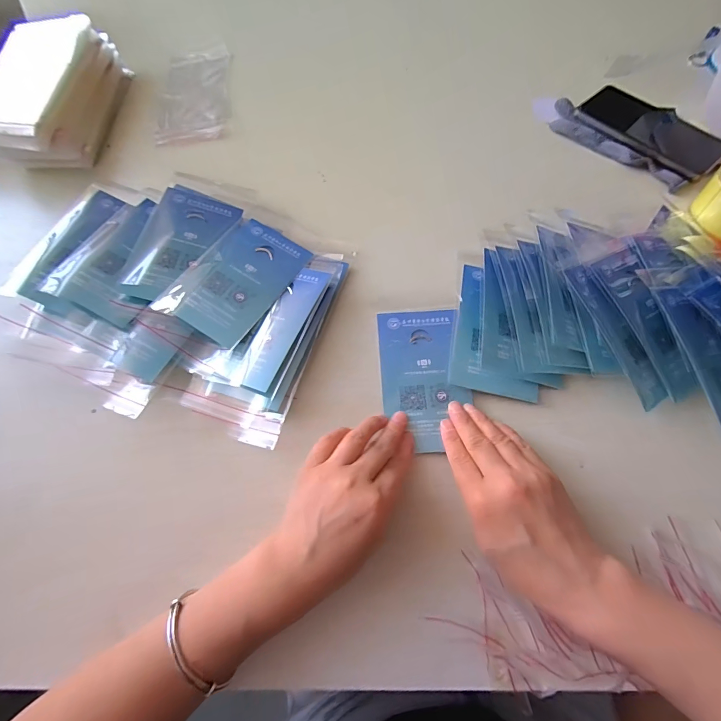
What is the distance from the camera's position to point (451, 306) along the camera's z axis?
1.183ft

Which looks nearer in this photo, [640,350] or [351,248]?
[640,350]

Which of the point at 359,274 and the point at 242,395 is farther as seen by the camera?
the point at 359,274

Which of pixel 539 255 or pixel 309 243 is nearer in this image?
pixel 539 255

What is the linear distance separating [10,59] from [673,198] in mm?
824

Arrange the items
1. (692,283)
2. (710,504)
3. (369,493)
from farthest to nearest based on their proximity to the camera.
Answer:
1. (692,283)
2. (710,504)
3. (369,493)

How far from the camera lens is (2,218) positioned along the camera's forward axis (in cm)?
46.1

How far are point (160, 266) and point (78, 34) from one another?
394 millimetres

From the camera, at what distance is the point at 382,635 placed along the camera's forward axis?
283 millimetres

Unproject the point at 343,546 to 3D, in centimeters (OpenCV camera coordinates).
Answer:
(-1.1, 12.7, 25.0)

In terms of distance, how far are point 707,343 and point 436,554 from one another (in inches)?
11.40

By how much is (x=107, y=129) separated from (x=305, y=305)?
416 mm

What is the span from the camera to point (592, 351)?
31.5cm

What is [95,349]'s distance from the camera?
0.33m

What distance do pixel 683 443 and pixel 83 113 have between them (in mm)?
745

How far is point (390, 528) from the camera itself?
0.965 feet

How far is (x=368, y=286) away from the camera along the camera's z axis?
384mm

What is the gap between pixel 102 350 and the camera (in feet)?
1.08

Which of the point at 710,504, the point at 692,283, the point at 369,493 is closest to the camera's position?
the point at 369,493

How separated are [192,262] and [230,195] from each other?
0.345 feet

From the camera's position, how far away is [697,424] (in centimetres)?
31.0

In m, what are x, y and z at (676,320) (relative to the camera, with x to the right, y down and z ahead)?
(0.272, -0.034, 0.315)

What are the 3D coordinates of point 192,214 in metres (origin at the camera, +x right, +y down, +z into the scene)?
(-0.178, -0.155, 0.389)
